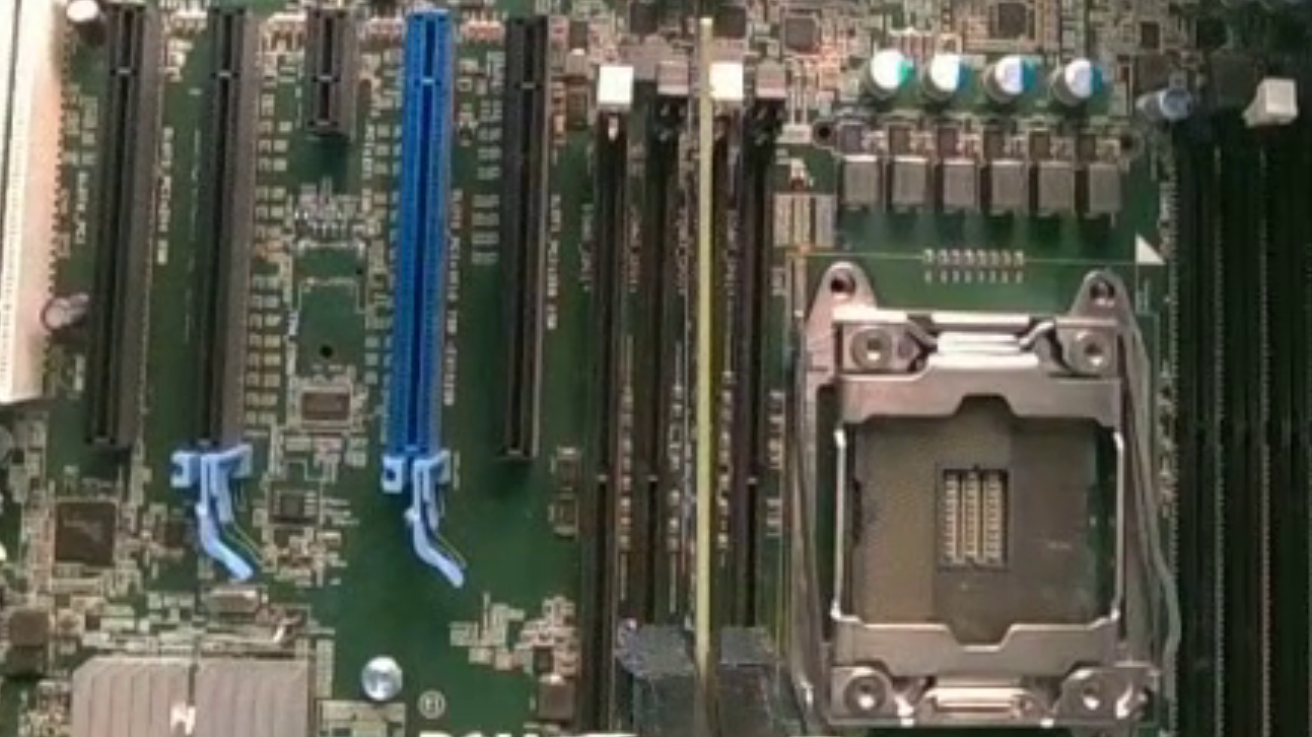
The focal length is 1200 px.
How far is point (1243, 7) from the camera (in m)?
0.26
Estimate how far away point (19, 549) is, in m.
0.24
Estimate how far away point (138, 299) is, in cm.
24.4
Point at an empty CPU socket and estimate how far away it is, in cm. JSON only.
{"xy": [972, 507], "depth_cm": 25.0}
